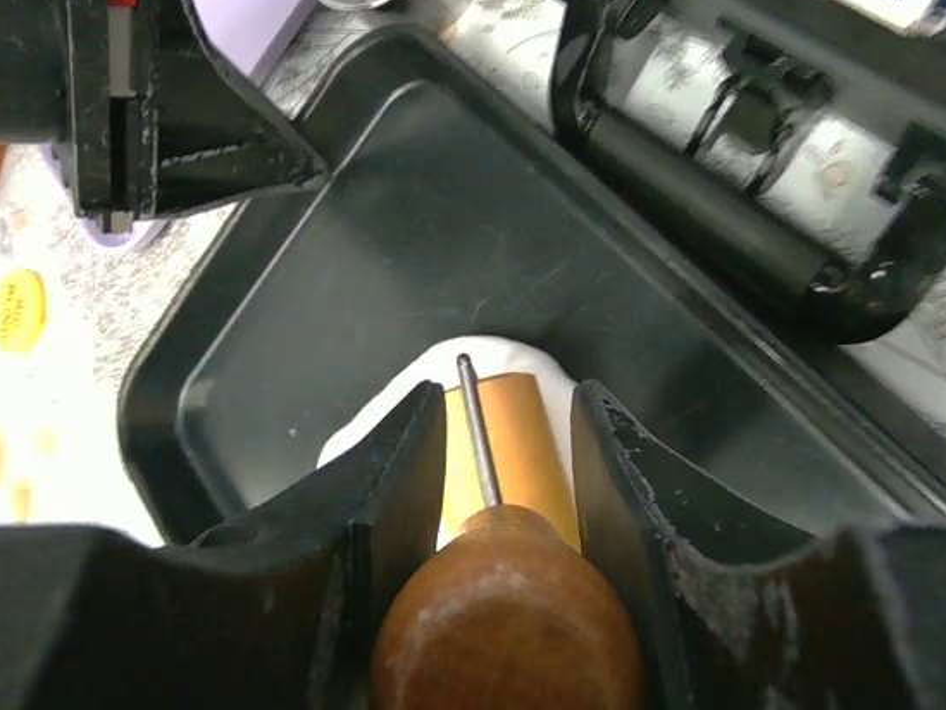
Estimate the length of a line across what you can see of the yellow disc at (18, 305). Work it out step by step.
True size ≈ 4.8 cm
Edge pixels: (18, 271), (18, 352)
Size in pixels = 352 − 271 = 81 px
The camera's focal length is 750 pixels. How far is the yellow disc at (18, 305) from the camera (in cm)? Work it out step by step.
Distance from the camera = focal length × true size ÷ size in pixels = 750 × 4.8 ÷ 81 = 44.4 cm
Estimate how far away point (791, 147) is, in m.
0.242
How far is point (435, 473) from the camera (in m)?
0.121
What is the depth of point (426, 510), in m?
0.112
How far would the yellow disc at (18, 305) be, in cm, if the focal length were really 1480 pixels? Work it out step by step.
Distance from the camera = focal length × true size ÷ size in pixels = 1480 × 4.8 ÷ 81 = 87.7 cm
